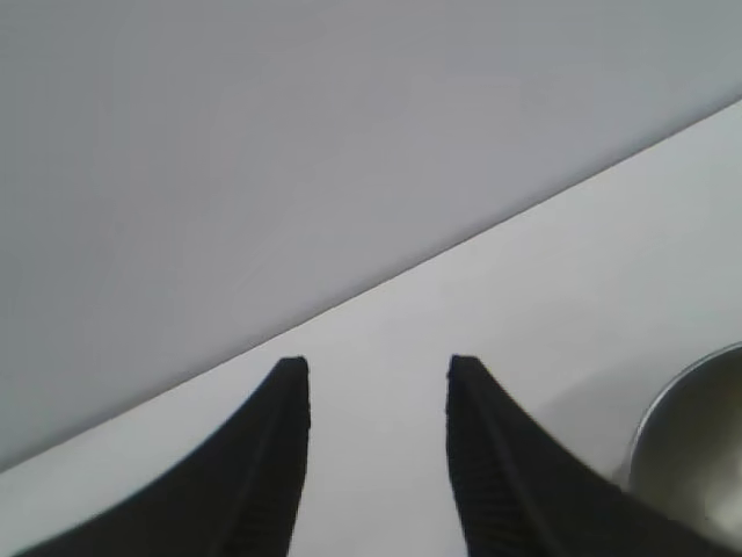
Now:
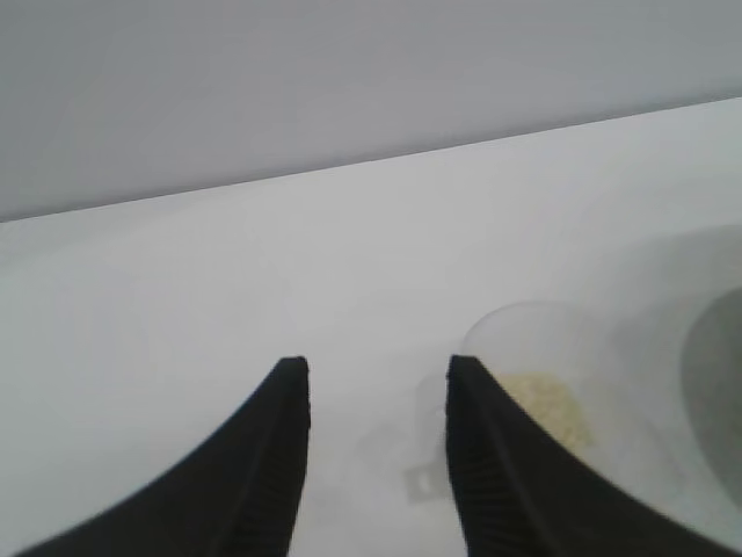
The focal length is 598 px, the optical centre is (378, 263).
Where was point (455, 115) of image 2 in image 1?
[305, 283]
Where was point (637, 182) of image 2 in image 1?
[503, 324]
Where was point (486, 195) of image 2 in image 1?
[355, 380]
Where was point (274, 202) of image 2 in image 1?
[127, 448]
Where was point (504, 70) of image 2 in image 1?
[344, 229]
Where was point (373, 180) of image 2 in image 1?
[234, 385]
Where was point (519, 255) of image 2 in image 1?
[401, 466]
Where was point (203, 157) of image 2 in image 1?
[31, 419]
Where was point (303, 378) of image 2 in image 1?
on the gripper
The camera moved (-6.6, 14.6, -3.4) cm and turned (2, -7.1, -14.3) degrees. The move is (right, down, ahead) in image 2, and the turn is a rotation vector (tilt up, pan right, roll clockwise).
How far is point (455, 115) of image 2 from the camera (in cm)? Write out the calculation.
In image 1: (305, 283)
Lens distortion: small
With the camera's turn undone = (305, 283) rotated by (-2, 7.1, 14.3) degrees = (373, 294)
Disparity in y = 294 - 115 = 179 px
Pixels from centre = 294 - 263 = 31 px
Depth = (focal length × move down - pixels from centre × move ahead) / disparity = (598 × 14.6 - 31 × (-3.4)) / 179 = (8730.8 - (-105.4)) / 179 = 8836.2 / 179 = 49.4 cm
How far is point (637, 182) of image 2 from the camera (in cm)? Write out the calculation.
In image 1: (503, 324)
Lens distortion: small
With the camera's turn undone = (503, 324) rotated by (-2, 7.1, 14.3) degrees = (560, 387)
Disparity in y = 387 - 182 = 205 px
Pixels from centre = 387 - 263 = 124 px
Depth = (focal length × move down - pixels from centre × move ahead) / disparity = (598 × 14.6 - 124 × (-3.4)) / 205 = (8730.8 - (-421.6)) / 205 = 9152.4 / 205 = 44.6 cm
